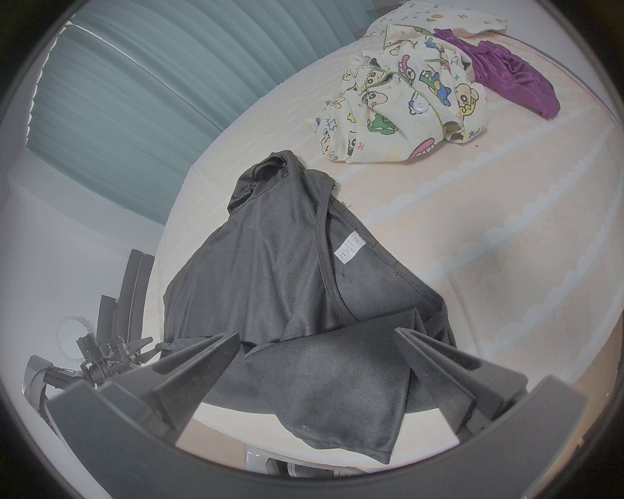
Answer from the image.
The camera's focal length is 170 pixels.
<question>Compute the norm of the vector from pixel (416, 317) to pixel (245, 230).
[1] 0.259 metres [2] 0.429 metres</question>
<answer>[1]</answer>
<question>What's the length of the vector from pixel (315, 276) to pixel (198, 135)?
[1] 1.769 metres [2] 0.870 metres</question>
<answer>[1]</answer>
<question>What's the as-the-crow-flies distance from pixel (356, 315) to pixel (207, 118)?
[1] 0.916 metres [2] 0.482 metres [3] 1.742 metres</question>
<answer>[3]</answer>
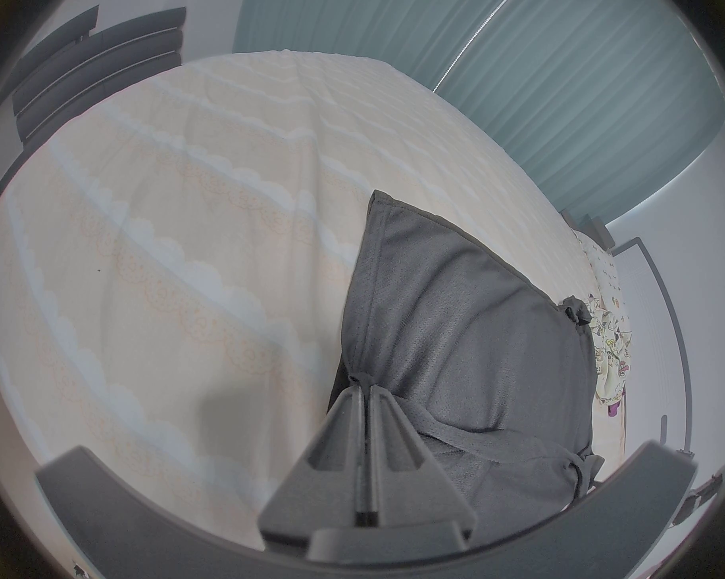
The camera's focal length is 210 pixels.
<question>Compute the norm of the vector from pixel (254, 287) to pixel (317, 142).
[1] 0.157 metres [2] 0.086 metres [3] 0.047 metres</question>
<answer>[1]</answer>
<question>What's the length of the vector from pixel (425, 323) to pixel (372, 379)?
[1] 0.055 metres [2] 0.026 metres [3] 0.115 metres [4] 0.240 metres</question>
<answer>[1]</answer>
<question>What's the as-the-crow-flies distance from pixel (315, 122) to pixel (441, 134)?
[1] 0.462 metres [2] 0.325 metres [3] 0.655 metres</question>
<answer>[2]</answer>
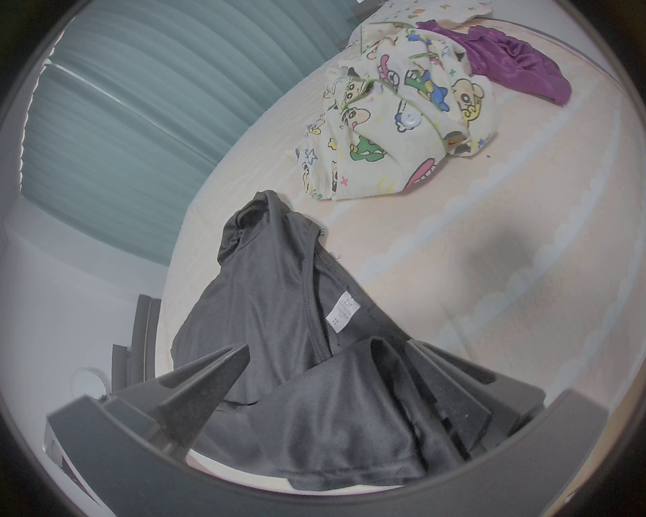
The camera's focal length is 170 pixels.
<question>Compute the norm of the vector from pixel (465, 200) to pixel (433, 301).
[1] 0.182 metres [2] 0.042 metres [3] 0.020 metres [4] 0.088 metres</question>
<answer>[4]</answer>
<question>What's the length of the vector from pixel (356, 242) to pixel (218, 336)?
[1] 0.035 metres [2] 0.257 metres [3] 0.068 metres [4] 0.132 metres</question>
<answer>[2]</answer>
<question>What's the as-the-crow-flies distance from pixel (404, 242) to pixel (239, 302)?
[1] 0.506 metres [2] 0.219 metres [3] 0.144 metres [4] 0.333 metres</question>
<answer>[2]</answer>
